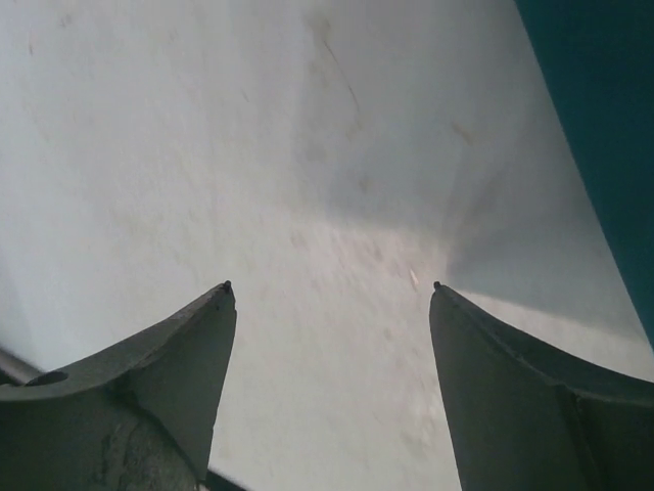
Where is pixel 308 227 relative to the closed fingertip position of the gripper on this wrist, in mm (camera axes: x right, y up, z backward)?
(-9, 24, -25)

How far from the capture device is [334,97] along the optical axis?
148 millimetres

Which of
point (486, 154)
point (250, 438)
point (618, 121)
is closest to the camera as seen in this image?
point (618, 121)

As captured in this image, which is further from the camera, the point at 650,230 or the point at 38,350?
the point at 38,350

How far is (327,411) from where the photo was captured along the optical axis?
0.213m

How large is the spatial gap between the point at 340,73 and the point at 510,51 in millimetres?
52

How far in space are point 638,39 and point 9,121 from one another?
283 millimetres

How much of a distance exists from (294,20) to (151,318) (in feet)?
0.594

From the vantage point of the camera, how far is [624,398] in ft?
0.198

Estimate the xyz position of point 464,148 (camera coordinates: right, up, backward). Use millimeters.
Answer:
(42, 30, -135)

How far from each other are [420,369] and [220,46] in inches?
5.72

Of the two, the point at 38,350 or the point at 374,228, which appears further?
the point at 38,350

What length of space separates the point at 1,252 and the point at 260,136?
247mm

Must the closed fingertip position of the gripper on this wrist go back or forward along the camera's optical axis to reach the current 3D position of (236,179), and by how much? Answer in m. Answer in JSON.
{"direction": "forward", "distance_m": 0.033}

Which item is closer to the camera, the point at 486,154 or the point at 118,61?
the point at 486,154

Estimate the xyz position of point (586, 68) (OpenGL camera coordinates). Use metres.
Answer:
(0.067, 0.046, -0.111)

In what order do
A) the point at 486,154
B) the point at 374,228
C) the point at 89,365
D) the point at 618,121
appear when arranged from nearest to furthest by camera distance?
the point at 89,365 → the point at 618,121 → the point at 486,154 → the point at 374,228

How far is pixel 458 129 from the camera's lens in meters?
0.133

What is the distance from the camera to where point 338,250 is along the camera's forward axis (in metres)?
0.172

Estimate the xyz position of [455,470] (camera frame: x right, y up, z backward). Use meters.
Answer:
(0.056, -0.097, -0.189)

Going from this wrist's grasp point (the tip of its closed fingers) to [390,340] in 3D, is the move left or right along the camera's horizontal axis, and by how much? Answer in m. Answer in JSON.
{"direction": "right", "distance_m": 0.024}

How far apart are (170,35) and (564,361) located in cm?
17.1

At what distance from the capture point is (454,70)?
0.418 ft

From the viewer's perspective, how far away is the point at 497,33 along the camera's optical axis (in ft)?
0.389

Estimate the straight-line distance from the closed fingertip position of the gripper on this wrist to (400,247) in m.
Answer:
0.031

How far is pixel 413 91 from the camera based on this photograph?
0.135m

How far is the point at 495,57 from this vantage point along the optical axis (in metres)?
0.121
